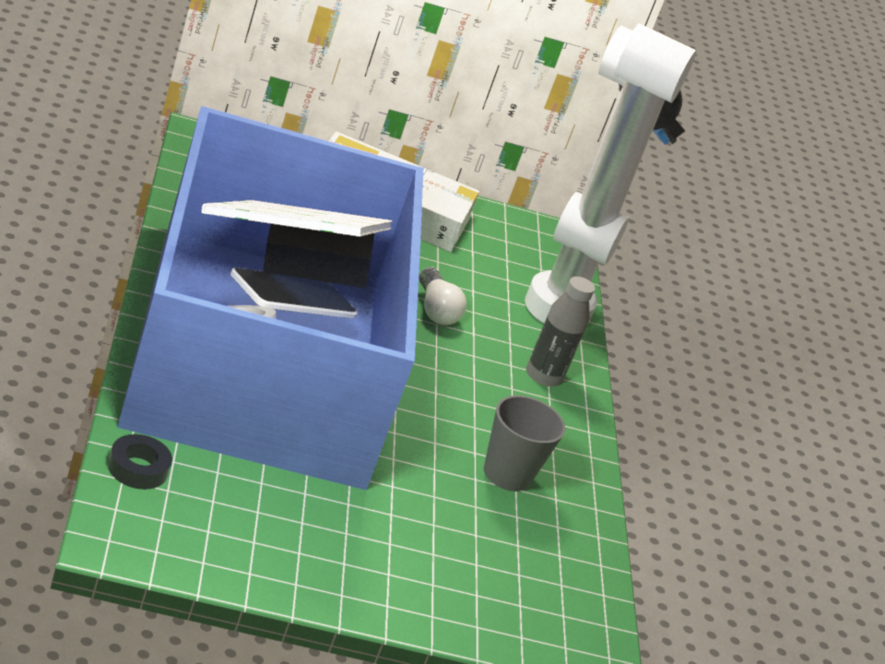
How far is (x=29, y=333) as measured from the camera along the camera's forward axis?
337.4 centimetres

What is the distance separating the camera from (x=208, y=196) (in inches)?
88.52

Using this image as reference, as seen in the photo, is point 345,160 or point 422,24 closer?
point 345,160

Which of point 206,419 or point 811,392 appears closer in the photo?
point 206,419

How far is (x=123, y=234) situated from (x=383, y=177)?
1.565 meters

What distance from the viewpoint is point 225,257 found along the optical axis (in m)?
2.270

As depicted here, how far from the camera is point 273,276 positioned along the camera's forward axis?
83.25 inches

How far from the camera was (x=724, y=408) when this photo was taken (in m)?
3.852

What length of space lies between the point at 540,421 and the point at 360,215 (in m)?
0.343

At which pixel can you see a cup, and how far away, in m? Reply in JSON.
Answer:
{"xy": [521, 441], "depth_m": 2.035}

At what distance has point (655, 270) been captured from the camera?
4.203 m

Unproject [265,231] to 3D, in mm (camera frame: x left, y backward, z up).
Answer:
(204, -2273, 117)

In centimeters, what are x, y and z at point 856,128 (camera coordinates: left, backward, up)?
(-107.9, -511.7, 52.9)

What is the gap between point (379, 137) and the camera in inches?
106.40

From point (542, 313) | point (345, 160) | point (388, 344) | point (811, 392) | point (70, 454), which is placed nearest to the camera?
point (388, 344)

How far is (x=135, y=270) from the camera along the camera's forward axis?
2.200 meters

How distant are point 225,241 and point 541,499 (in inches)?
19.49

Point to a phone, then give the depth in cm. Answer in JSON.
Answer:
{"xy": [293, 293], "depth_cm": 209.9}

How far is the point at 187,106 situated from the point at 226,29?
0.129 m
